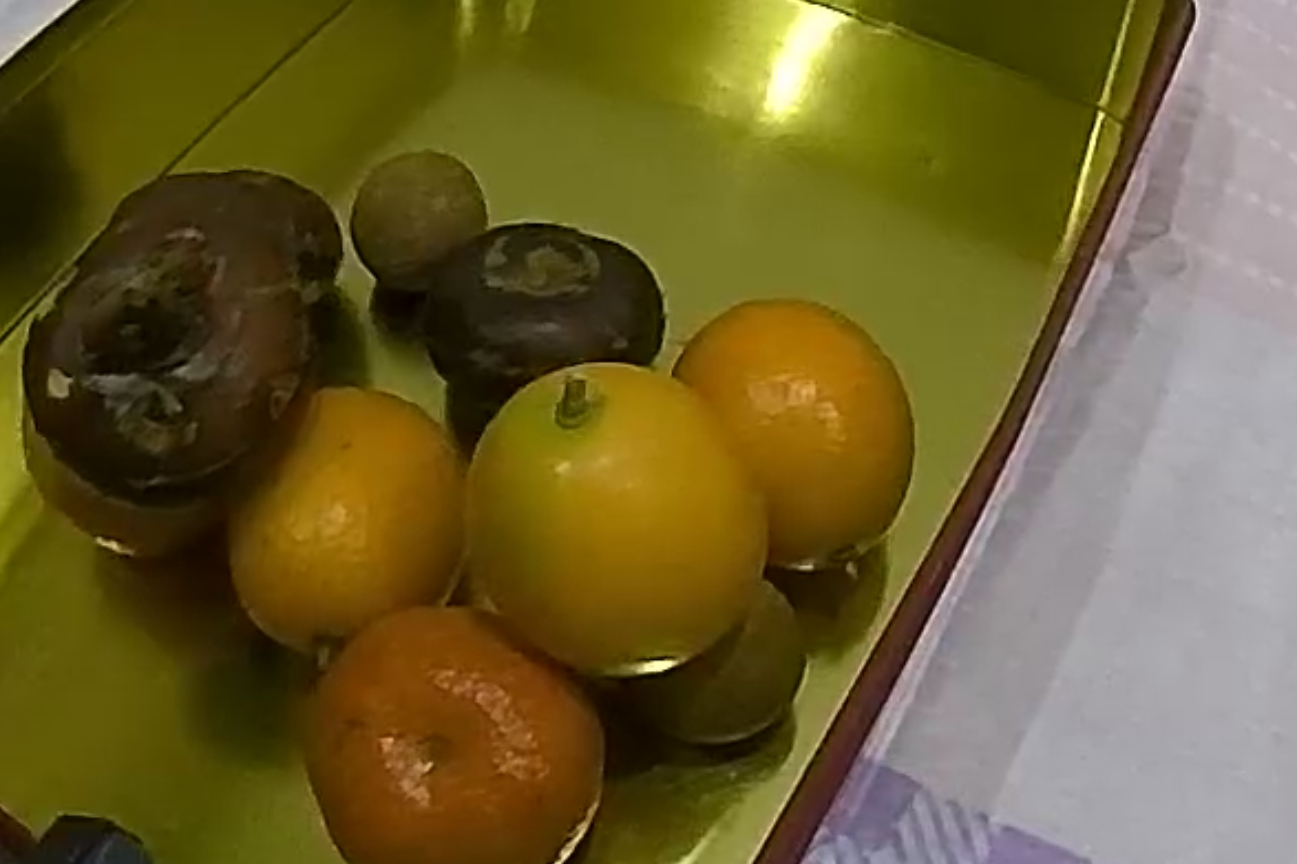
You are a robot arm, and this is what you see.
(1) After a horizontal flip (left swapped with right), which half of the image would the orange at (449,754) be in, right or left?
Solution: right
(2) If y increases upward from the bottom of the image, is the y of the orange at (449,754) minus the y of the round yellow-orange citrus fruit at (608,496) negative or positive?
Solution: negative
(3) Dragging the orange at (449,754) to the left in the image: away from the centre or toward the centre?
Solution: away from the centre
